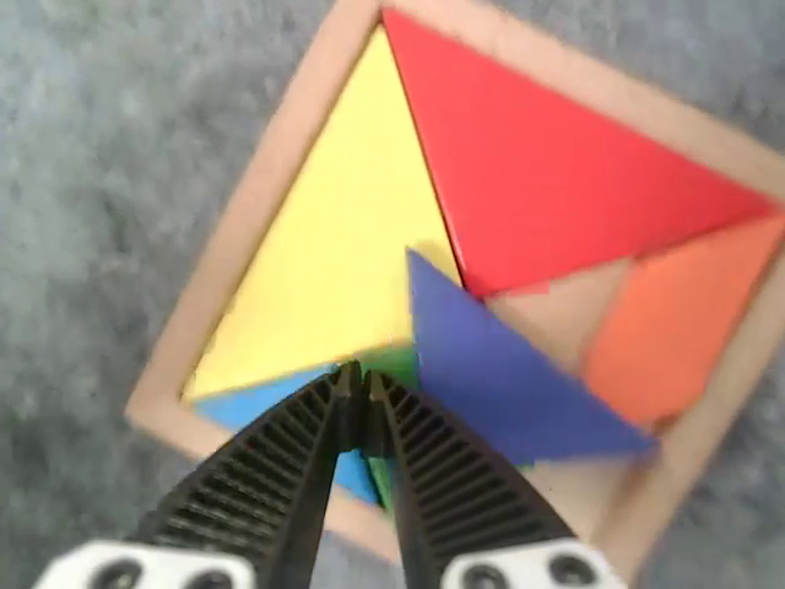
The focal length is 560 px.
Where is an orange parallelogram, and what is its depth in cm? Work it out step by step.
Location: (669, 324)
Endpoints: (620, 413), (715, 232)
Span in pixels = sqrt((715 - 620)**2 + (413 - 232)**2) = 204 px
Actual span ~ 4.4 cm
Depth = focal length * actual span / span in pixels = 560 * 4.4 / 204 = 12.1 cm
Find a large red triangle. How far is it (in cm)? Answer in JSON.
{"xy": [540, 160], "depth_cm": 12.1}
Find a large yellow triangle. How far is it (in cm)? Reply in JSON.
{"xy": [333, 246], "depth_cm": 12.6}
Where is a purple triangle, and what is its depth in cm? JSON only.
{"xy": [504, 367], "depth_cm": 11.9}
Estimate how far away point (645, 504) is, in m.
0.12
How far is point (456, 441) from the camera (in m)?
0.10
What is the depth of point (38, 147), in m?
0.14
